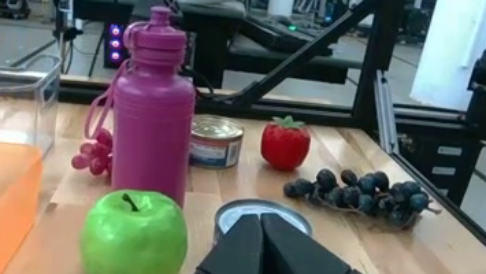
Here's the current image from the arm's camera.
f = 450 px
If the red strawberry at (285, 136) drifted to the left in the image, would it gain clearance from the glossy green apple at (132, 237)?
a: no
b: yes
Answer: a
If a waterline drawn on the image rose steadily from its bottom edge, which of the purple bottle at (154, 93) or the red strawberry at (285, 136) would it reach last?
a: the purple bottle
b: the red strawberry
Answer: a
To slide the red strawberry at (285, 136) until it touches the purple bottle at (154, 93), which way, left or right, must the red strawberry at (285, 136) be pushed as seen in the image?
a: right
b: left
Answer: b
